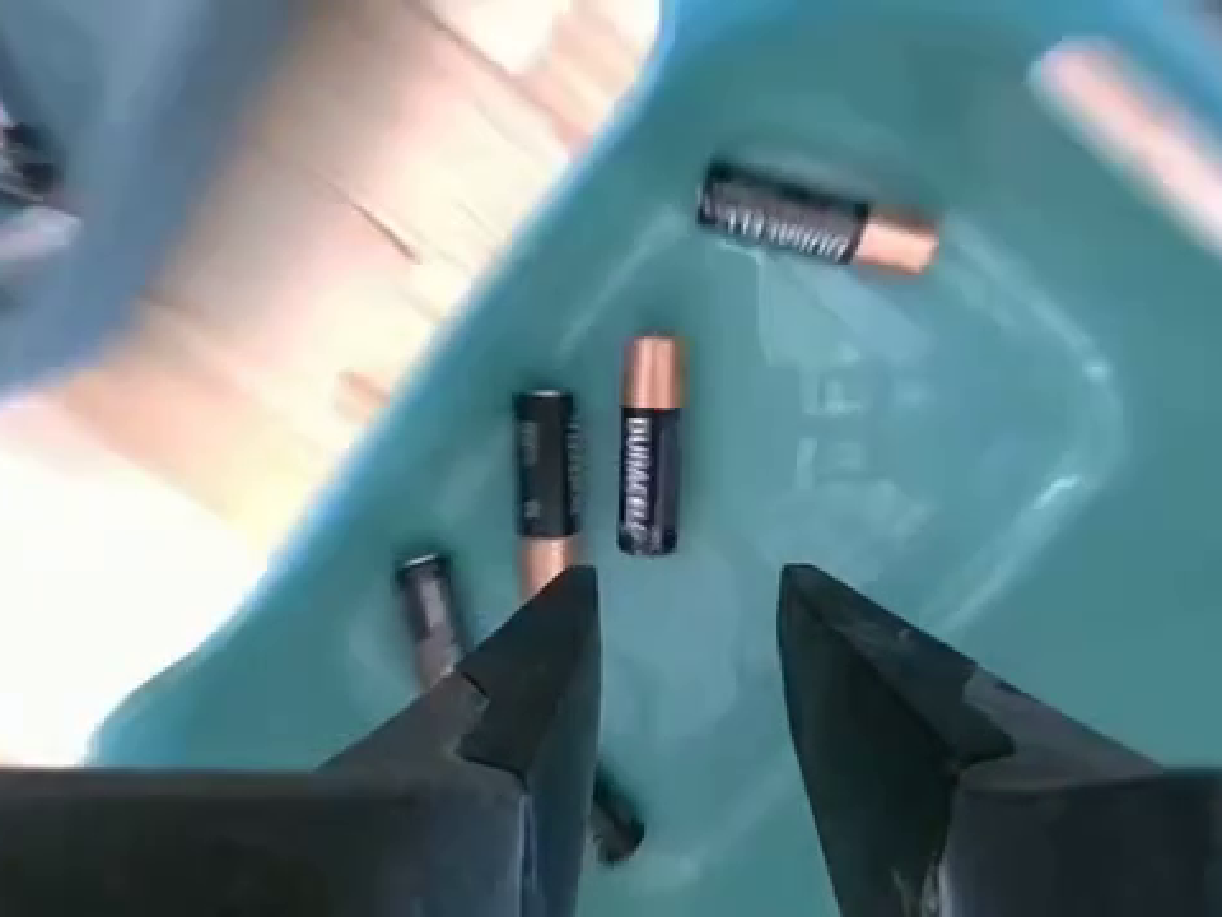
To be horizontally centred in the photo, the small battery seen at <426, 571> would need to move right.
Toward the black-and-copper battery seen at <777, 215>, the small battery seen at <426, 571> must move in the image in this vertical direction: up.
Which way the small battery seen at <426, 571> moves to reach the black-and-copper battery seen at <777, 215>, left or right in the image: right.
